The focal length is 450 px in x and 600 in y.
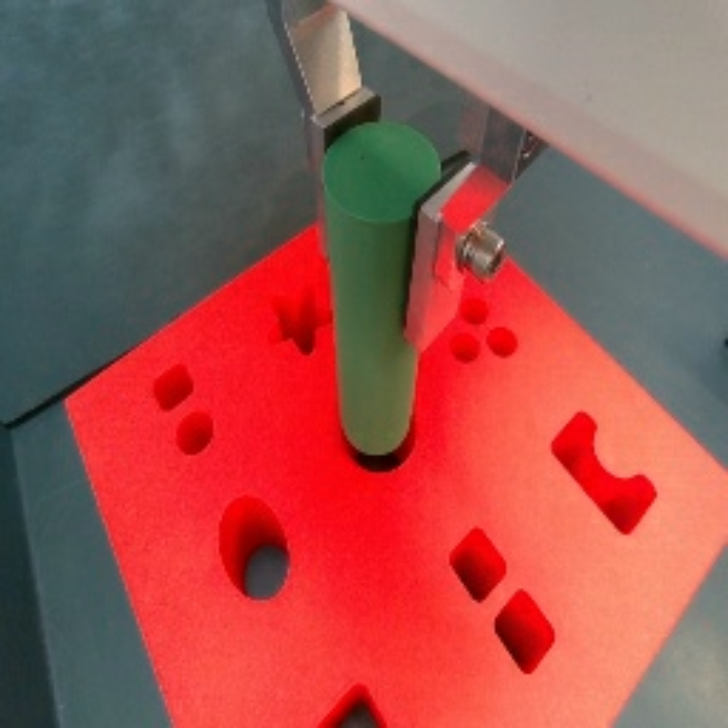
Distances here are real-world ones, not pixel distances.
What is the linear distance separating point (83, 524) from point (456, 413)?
0.208 metres

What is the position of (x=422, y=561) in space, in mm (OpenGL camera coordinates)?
(27, -60, -183)

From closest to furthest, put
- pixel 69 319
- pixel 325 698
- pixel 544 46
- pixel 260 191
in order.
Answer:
pixel 544 46
pixel 325 698
pixel 69 319
pixel 260 191

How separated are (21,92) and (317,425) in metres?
0.226

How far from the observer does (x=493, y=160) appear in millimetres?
100

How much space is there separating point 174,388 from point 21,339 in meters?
0.113

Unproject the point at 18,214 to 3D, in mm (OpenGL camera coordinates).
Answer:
(-198, 67, -259)

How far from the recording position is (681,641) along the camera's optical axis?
21.3 cm

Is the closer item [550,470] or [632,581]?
[632,581]

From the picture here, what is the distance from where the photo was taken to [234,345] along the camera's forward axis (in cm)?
23.5

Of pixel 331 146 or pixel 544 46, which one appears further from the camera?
pixel 331 146

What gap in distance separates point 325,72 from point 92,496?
0.744 ft

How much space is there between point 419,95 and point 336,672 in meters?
0.315

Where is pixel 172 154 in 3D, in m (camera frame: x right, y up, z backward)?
(-0.119, 0.104, -0.288)

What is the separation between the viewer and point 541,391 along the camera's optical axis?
8.58 inches

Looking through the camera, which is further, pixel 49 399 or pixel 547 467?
pixel 49 399

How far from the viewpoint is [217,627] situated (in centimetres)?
17.4

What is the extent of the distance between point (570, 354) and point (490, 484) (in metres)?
0.073

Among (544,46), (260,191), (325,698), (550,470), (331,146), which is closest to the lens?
(544,46)

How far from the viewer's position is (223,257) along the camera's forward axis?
12.13 inches

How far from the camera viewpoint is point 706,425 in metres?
0.265

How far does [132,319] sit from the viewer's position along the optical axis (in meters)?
0.290

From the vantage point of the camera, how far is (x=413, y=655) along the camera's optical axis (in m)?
0.168
